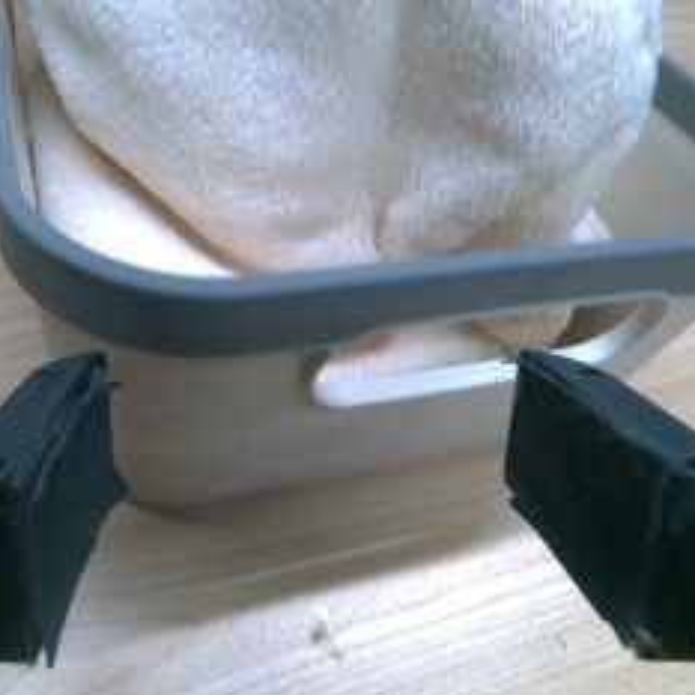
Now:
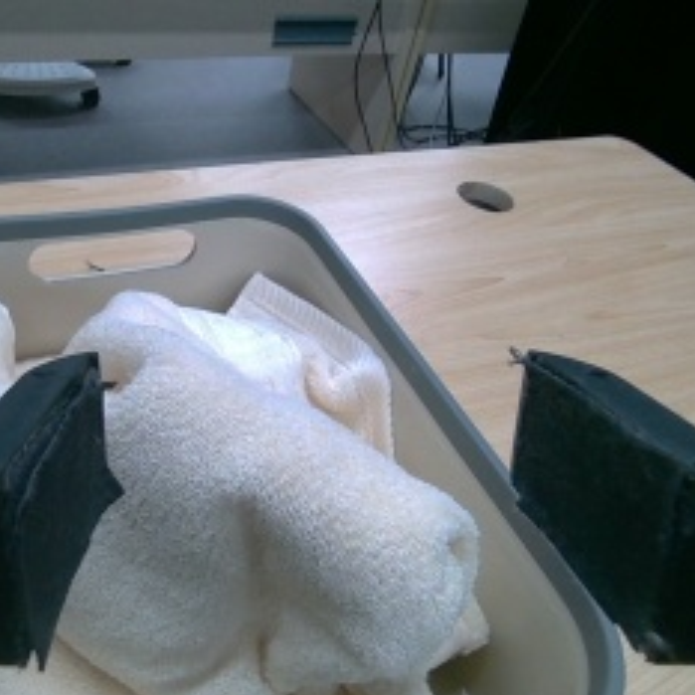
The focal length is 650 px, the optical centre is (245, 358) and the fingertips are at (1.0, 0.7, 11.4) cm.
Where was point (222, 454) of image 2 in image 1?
out of view
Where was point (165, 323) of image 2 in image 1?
out of view
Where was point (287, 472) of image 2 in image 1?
out of view
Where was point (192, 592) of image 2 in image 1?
[324, 77]
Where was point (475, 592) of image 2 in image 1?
[604, 210]
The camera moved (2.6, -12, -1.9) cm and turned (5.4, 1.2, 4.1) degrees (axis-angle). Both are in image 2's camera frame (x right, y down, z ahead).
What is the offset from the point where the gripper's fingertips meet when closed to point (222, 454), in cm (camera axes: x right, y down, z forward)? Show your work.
In image 1: out of view, so can't triangulate
Depth by eye ~ 16.6 cm
Right of the camera = (x - centre x) * depth / focal length = (222 - 245) * 16.6 / 650 = -0.6 cm
Down from the camera = (y - centre y) * depth / focal length = (454 - 358) * 16.6 / 650 = 2.5 cm
Offset = (right, down, depth) - fingertips = (-0.6, 2.5, 16.6) - (1.0, 0.7, 11.4) = (-1.6, 1.8, 5.2) cm
If I closed now, would that point be between the fingertips? no
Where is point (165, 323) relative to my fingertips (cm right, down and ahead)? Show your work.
In image 1: out of view, so can't triangulate
Depth by eye ~ 24.3 cm
Right of the camera = (x - centre x) * depth / focal length = (165 - 245) * 24.3 / 650 = -3.0 cm
Down from the camera = (y - centre y) * depth / focal length = (323 - 358) * 24.3 / 650 = -1.3 cm
Offset = (right, down, depth) - fingertips = (-3.0, -1.3, 24.3) - (1.0, 0.7, 11.4) = (-4.0, -2.0, 12.9) cm
If I closed now, would that point be between the fingertips? no
